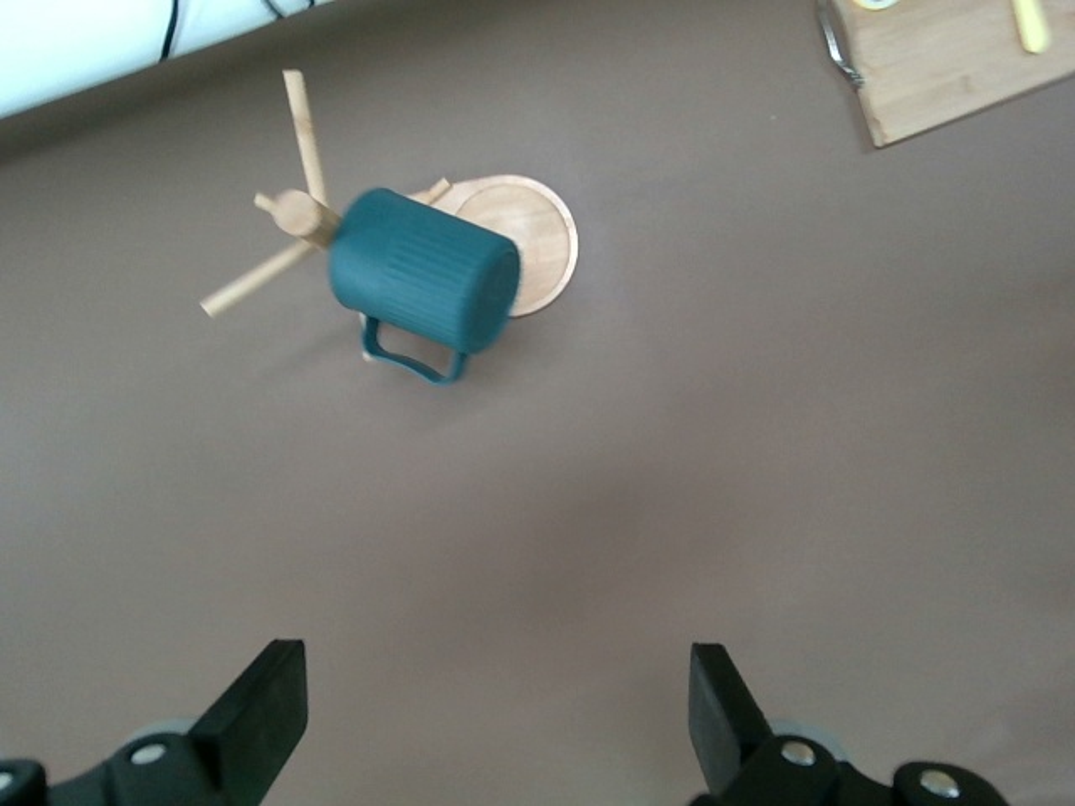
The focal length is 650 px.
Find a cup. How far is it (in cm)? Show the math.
Location: (420, 269)
Opposite edges: (330, 249), (504, 324)
Size in the image = √((504 − 330)² + (324 − 249)²) = 189 px
Real size ≈ 11.6 cm
Distance = focal length × real size / size in the image = 650 × 11.6 / 189 = 39.9 cm
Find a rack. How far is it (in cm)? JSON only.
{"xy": [538, 244], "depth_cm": 63.9}
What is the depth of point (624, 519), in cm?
68.2
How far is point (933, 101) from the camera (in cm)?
63.5
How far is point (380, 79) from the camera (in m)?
0.624
